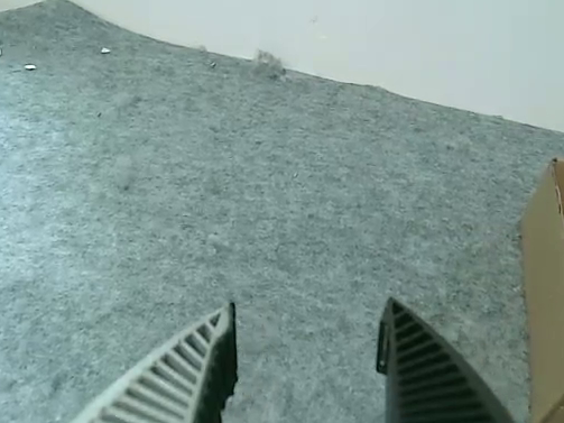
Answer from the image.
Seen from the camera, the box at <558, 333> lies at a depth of 0.218 meters.
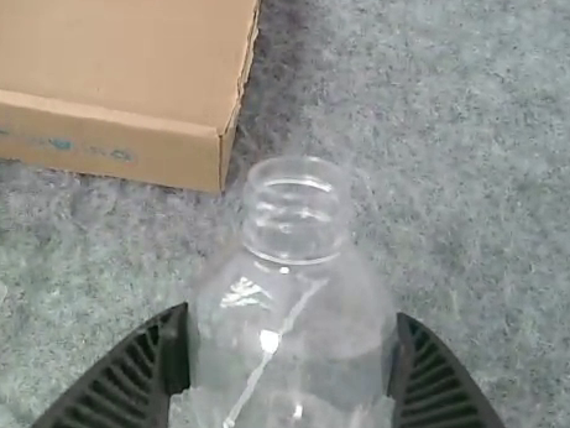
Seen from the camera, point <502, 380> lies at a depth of 0.223 meters.
